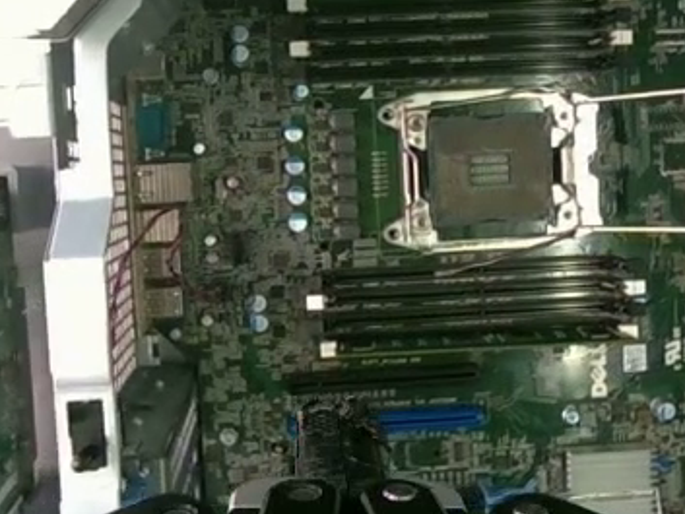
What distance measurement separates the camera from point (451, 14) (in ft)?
1.15

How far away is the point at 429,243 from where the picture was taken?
0.36 m

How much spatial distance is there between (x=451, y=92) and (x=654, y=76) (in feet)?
0.32

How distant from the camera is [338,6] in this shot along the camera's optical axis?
34.4 cm

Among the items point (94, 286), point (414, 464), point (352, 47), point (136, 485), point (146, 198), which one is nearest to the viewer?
point (94, 286)

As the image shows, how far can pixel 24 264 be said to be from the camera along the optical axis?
0.36 metres

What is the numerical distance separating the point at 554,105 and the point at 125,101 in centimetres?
19.6

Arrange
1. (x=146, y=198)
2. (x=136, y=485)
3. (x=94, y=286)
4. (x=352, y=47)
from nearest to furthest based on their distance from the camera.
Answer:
1. (x=94, y=286)
2. (x=136, y=485)
3. (x=146, y=198)
4. (x=352, y=47)

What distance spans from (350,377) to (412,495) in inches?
9.90

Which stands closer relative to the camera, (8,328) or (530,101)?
(8,328)

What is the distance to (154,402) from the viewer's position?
304 mm

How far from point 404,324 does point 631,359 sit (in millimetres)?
112

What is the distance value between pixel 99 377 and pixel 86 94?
3.16 inches

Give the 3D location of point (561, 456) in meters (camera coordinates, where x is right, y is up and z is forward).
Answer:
(0.105, -0.096, 0.380)

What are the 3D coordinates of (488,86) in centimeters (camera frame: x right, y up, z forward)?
(6.8, 8.0, 35.7)

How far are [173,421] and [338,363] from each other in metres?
0.10

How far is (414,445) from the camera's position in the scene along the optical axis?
374mm

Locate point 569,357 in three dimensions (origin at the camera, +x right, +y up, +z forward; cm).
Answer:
(10.9, -4.8, 37.6)

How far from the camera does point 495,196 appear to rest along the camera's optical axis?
1.188 ft

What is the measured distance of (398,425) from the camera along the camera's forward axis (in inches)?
14.48

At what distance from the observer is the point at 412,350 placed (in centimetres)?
36.7

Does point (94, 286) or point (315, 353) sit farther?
point (315, 353)
